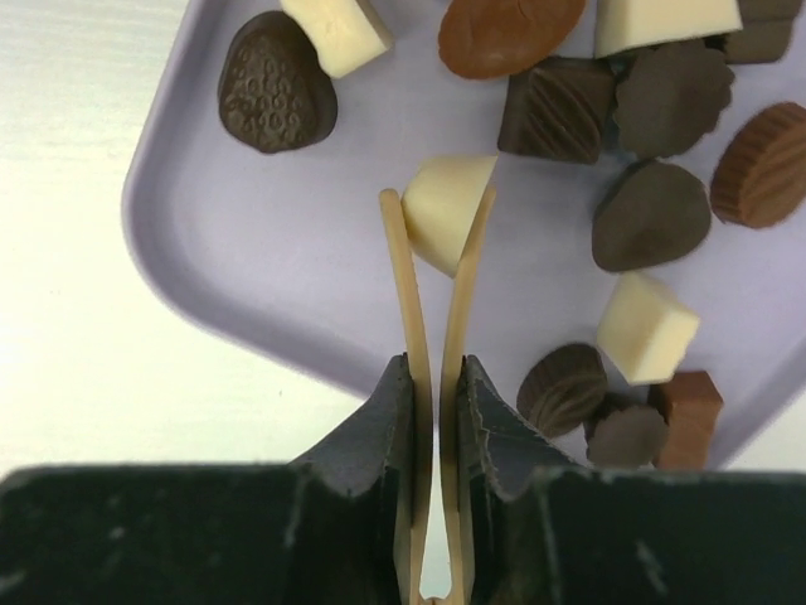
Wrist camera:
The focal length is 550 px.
With the gripper at the image centre, which of its sides is more likely to bump the dark chocolate at pixel (655, 214), left or right?
right

To push the lilac tray at pixel (255, 227) off the nearer of the photo's left and right edges, which side of it do I poke, right or left?
right

Turn the image upside down: which of the cream-white chocolate at pixel (647, 328) or the dark chocolate at pixel (655, 214) would now appear lower?
the dark chocolate

